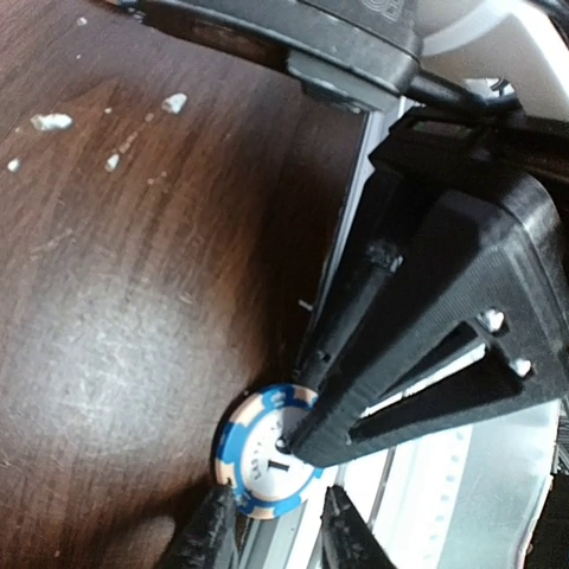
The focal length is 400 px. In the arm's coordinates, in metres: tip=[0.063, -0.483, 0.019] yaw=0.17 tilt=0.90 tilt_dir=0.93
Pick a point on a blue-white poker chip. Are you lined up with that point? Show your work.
Blue-white poker chip: at (270, 483)
Spot straight below the gripper: (259, 494)
Gap right in the picture ≈ 0.004 m
Gap up in the picture ≈ 0.003 m
Picture right, in the arm's axes = (cos(yaw), sin(yaw)) = (cos(0.17), sin(0.17)) = (0.986, 0.169)
Picture up, in the arm's axes = (-sin(yaw), cos(yaw)) = (-0.169, 0.986)
Move = gap right × picture right + gap up × picture up = 0.004 × (0.986, 0.169) + 0.003 × (-0.169, 0.986) = (0.003, 0.004) m
Target = tip + move = (0.063, -0.483) + (0.003, 0.004) = (0.066, -0.479) m
Distance to move = √(0.003² + 0.004²) = 0.005 m
Lined up (within 0.02 m)? 0.005 < 0.02, so yes
